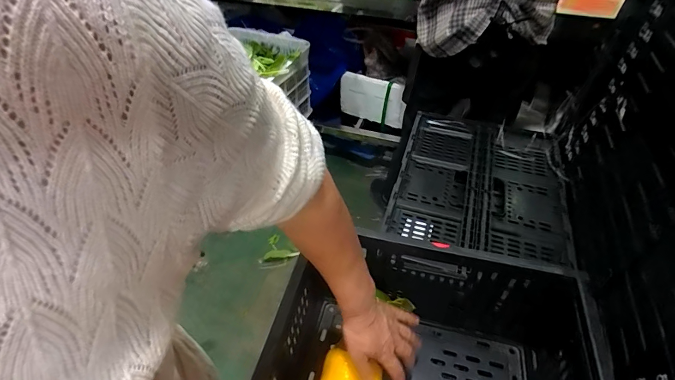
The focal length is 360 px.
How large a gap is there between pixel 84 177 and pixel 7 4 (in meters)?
0.059

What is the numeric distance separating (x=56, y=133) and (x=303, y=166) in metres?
0.180

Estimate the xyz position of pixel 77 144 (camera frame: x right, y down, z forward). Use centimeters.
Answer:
(-9.5, -1.6, 13.2)

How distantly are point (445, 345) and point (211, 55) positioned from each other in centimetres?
63.2

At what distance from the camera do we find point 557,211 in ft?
2.739

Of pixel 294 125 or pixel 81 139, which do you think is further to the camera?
pixel 294 125

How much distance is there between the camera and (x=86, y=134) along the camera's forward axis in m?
0.132

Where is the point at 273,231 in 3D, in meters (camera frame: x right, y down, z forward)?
(-0.268, 0.174, 1.505)

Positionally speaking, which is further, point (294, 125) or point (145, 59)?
point (294, 125)

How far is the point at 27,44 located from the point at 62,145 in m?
0.034

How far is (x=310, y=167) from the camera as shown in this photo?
30.0 cm

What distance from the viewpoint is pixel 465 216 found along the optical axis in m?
0.819

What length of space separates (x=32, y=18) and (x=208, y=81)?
6.9cm

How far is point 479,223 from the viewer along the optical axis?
0.807 m

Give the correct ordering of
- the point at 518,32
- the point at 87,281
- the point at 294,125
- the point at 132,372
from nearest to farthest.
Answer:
1. the point at 87,281
2. the point at 132,372
3. the point at 294,125
4. the point at 518,32

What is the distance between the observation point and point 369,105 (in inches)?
65.98

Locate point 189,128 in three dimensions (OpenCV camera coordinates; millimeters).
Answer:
(-69, -29, 168)

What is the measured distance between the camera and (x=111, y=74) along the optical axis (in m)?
0.128

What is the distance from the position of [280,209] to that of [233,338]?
1109mm

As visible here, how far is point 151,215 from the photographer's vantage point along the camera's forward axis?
0.171m

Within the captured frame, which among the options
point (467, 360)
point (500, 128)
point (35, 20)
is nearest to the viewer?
point (35, 20)

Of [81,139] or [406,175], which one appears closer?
[81,139]

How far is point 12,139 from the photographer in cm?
11.8
